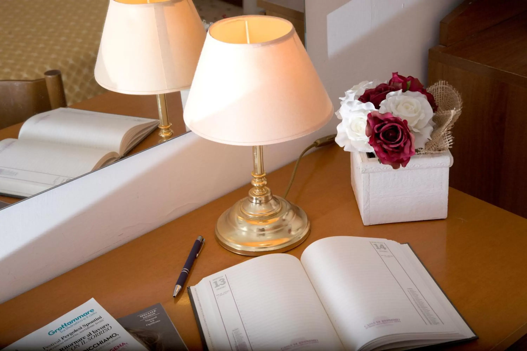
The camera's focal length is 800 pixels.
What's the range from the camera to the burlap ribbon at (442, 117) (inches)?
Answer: 44.6 in
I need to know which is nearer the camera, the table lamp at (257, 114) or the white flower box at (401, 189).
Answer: The table lamp
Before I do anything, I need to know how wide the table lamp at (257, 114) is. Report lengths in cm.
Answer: 18.4 cm
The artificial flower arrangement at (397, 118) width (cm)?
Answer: 17.2 cm
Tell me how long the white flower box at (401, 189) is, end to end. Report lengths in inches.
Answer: 5.4 in
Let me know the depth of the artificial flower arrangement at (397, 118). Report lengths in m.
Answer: 1.077 m
